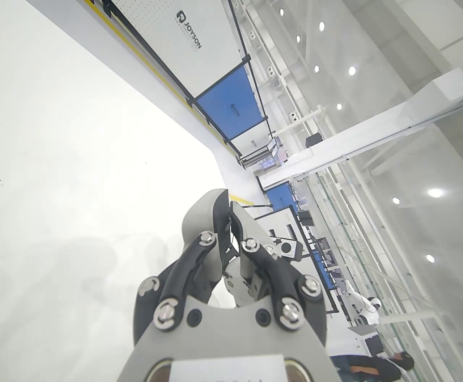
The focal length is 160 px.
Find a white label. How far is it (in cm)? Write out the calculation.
Position in the image: (262, 368)
Edges: (171, 368), (284, 368)
Size in the image = 284 − 171 = 113 px
True size ≈ 3.3 cm
Distance = focal length × true size / size in the image = 160 × 3.3 / 113 = 4.7 cm
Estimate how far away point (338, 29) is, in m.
2.900
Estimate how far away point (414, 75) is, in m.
2.239
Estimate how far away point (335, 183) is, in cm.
408.1
